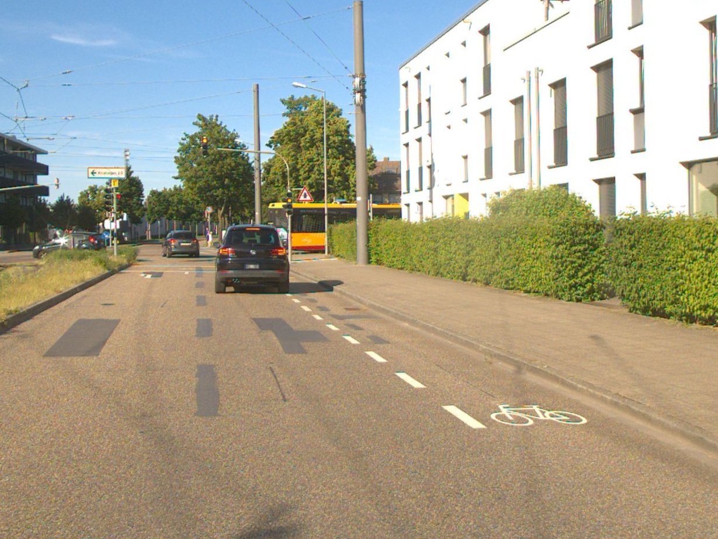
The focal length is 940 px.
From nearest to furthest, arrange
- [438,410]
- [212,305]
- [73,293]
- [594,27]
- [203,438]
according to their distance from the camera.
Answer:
[203,438], [438,410], [212,305], [73,293], [594,27]

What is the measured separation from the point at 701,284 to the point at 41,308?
11.7 meters

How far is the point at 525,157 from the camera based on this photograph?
2990cm

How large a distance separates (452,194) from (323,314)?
23647 mm

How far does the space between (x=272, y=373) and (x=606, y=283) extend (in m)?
9.19

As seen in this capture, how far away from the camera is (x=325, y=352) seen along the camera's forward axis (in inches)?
469

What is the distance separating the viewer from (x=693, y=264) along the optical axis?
13.4m

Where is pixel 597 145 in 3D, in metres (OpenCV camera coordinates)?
(6.35, -3.16, 25.08)

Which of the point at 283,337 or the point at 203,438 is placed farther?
the point at 283,337

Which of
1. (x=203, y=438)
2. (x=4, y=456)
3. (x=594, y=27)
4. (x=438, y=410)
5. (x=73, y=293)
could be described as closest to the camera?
(x=4, y=456)

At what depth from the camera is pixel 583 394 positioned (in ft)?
29.2

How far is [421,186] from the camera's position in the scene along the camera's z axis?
44.7 m

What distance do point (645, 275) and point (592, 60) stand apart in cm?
1156

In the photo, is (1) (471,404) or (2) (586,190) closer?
(1) (471,404)

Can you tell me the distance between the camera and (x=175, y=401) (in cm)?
840

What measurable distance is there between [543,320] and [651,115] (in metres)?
9.48

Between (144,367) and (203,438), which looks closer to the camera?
(203,438)

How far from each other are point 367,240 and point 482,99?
23.5 ft

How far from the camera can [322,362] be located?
11.0 metres

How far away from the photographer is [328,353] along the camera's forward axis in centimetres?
1184

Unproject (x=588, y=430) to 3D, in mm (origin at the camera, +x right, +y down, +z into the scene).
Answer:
(1742, 1168, 7239)

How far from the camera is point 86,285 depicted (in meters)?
24.8

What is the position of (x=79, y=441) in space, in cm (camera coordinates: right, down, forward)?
(-202, 118, 683)
